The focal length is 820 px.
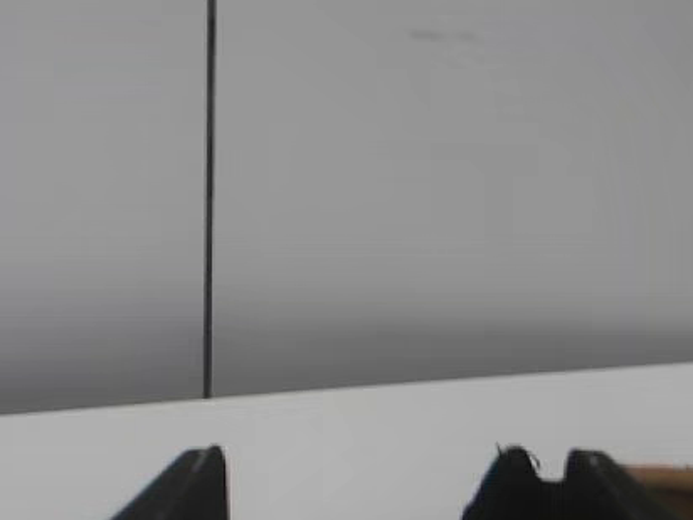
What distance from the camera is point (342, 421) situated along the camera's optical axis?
0.534 meters

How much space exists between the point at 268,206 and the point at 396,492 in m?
0.197

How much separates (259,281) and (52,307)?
0.134 m

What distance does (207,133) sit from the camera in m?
0.507

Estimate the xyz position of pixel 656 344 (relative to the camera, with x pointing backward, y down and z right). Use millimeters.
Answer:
(-649, 67, 248)

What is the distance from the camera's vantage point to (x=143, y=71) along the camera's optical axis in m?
0.484

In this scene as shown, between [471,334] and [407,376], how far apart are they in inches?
2.33

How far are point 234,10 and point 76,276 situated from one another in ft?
0.655

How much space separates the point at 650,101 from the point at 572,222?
0.313 feet

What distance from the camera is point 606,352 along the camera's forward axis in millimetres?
646

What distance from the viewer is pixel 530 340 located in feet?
2.062

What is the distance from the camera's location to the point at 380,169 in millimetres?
536

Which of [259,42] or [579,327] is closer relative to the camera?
[259,42]

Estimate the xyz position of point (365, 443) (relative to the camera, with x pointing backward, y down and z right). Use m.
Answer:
(-0.515, 0.115, 0.012)

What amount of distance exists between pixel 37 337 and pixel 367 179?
0.243m

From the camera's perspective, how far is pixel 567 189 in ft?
1.855

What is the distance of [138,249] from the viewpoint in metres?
0.540

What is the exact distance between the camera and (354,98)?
510mm

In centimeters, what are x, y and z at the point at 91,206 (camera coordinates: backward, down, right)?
(-52.0, -3.3, -15.7)
